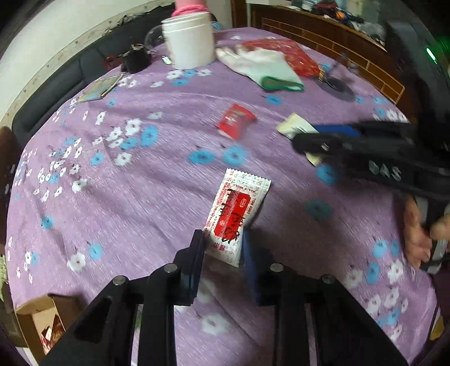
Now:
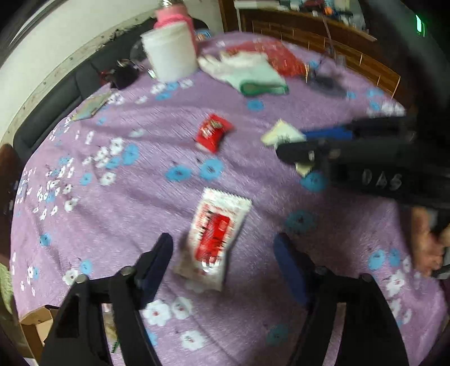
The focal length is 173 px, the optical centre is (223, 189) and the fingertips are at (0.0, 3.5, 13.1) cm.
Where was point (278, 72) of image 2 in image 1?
[294, 70]
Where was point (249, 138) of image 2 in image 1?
[270, 129]
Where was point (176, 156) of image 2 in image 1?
[200, 141]
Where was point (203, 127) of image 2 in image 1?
[227, 115]
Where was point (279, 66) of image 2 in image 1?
[295, 65]
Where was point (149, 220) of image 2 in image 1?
[171, 201]
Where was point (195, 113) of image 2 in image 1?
[216, 101]
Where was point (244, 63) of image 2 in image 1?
[262, 59]
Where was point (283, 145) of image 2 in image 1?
[299, 135]
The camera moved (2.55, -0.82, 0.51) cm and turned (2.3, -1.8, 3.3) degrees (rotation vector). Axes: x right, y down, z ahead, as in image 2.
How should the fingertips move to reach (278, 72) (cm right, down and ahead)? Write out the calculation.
In image 1: (294, 70)
Lens distortion: too large to triangulate
Depth by eye ≈ 21.4 cm
Right of the camera ≈ 8.5 cm
Down from the camera ≈ -18.2 cm
From the fingertips = (right, down, depth) - fingertips = (8.5, -18.2, 21.4) - (0.0, 3.5, 13.1) = (8.5, -21.7, 8.3) cm
Is that point where the fingertips would close? no
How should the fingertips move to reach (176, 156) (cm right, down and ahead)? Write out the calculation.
In image 1: (200, 141)
Lens distortion: small
Corrected for the turn = (200, 141) rotated by (-2.3, 1.8, -3.3) degrees = (203, 150)
Disparity in x = 203 - 176 = 27 px
Pixels from centre = 203 - 223 = -20 px
Depth = (focal length × move right - pixels from centre × move ahead) / disparity = (173 × 2.55 - (-20) × 0.51) / 27 = (441.15 - (-10.2)) / 27 = 451.35 / 27 = 16.7 cm
Right of the camera ≈ -4.7 cm
Down from the camera ≈ -3.3 cm
From the fingertips = (right, down, depth) - fingertips = (-4.7, -3.3, 16.7) - (0.0, 3.5, 13.1) = (-4.7, -6.8, 3.6) cm
Is that point where the fingertips would close? no
